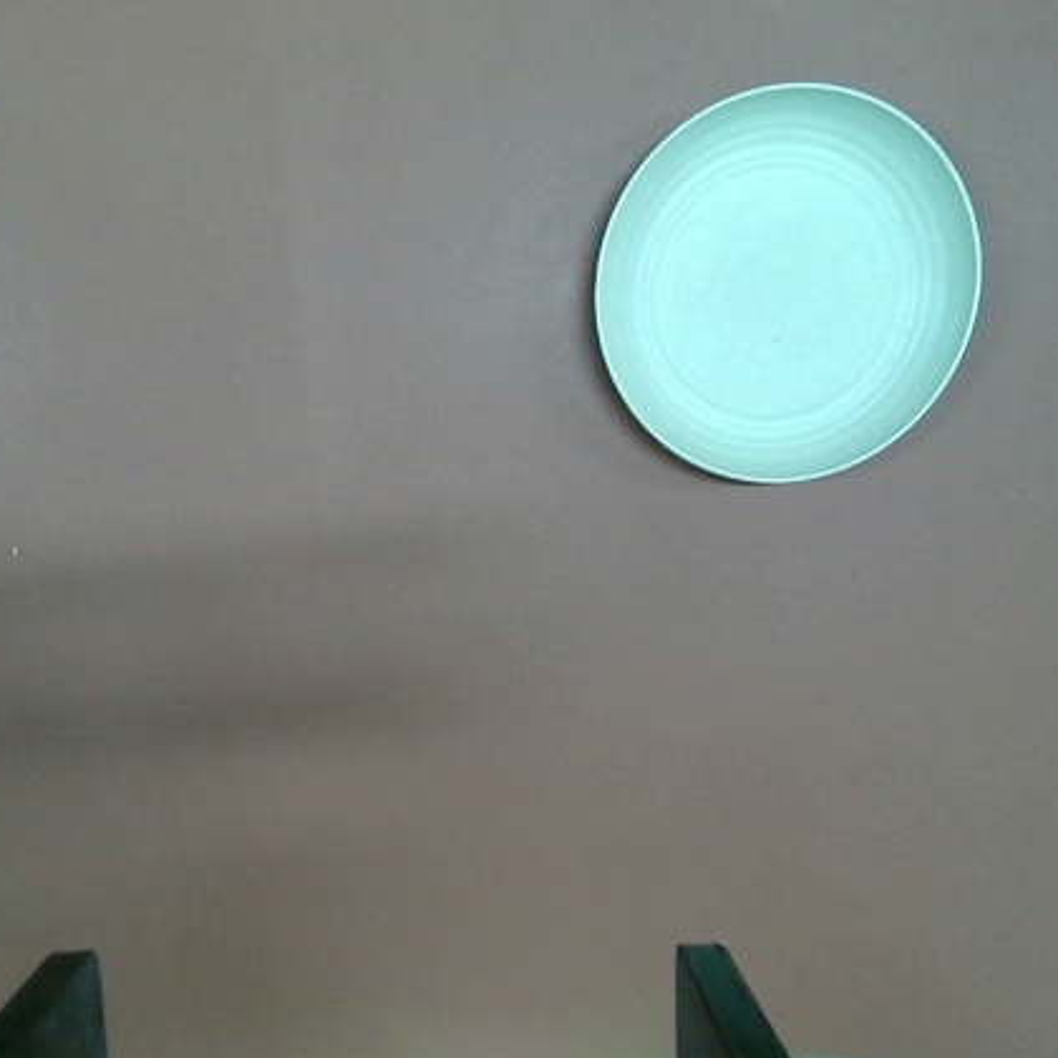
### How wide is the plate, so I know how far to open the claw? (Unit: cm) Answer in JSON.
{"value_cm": 22.4}

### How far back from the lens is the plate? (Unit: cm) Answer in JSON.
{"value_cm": 58.1}

